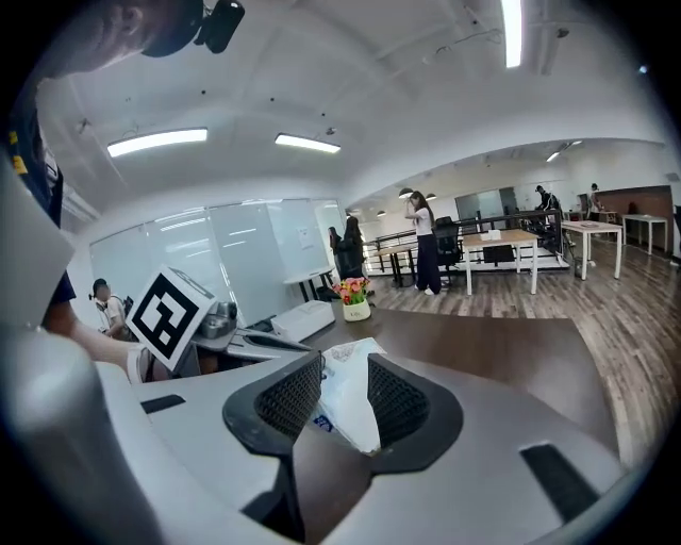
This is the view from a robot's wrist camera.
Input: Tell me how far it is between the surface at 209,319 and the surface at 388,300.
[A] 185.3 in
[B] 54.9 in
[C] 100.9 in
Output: [C] 100.9 in
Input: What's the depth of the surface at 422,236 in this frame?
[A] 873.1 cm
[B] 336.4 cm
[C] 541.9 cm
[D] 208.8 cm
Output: [D] 208.8 cm
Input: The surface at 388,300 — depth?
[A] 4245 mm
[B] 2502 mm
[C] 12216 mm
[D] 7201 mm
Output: [B] 2502 mm
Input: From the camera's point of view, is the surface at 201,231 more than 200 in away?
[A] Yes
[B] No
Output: [B] No
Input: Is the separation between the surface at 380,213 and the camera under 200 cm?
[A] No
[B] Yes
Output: [A] No
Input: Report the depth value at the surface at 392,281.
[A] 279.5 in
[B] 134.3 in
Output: [B] 134.3 in
